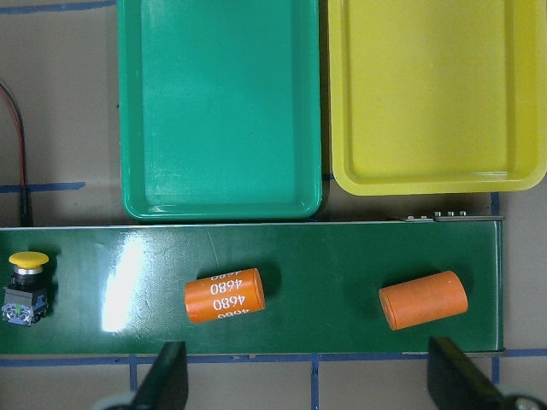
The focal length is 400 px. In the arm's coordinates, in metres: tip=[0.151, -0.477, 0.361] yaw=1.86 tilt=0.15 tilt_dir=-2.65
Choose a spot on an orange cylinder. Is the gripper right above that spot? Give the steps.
Orange cylinder: at (436, 296)
Where the gripper would land: (295, 264)
Offset right in the image ≈ 0.153 m
Offset up in the image ≈ -0.036 m
Image right, in the arm's axes = (cos(yaw), sin(yaw)) = (cos(1.86), sin(1.86)) = (-0.285, 0.958)
Image up, in the arm's axes = (-sin(yaw), cos(yaw)) = (-0.958, -0.285)
Move = offset right × image right + offset up × image up = 0.153 × (-0.285, 0.958) + (-0.036) × (-0.958, -0.285) = (-0.009, 0.157) m
Goal = tip + move = (0.151, -0.477) + (-0.009, 0.157) = (0.142, -0.320) m
Length of the move = √((-0.009)² + 0.157²) = 0.157 m
Lined up (within 0.02 m)? 0.157 ≥ 0.02, so no
